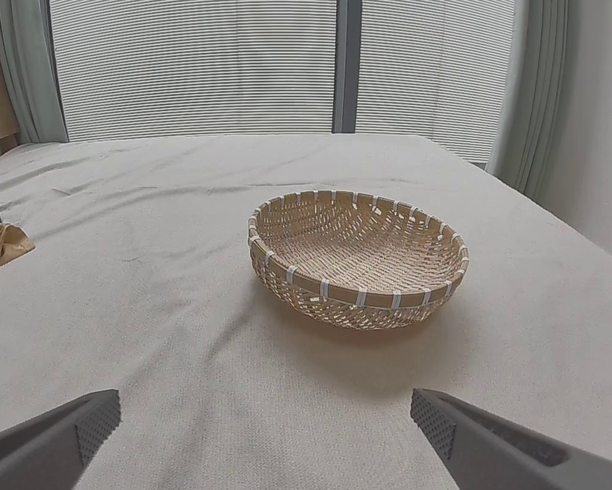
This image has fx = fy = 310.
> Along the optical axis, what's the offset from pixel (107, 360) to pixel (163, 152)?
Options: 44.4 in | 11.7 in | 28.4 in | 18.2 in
28.4 in
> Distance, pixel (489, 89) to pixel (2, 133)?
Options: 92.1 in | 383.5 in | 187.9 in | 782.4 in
92.1 in
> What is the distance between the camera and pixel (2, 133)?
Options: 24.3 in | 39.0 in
39.0 in
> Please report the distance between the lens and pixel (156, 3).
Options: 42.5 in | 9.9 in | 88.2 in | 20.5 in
42.5 in
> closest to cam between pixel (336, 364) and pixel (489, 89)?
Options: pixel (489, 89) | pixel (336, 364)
pixel (336, 364)
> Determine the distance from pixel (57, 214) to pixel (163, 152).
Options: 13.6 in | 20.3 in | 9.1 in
20.3 in
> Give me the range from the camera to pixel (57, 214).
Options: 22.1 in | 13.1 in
22.1 in
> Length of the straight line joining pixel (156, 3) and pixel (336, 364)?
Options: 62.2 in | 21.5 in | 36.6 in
62.2 in
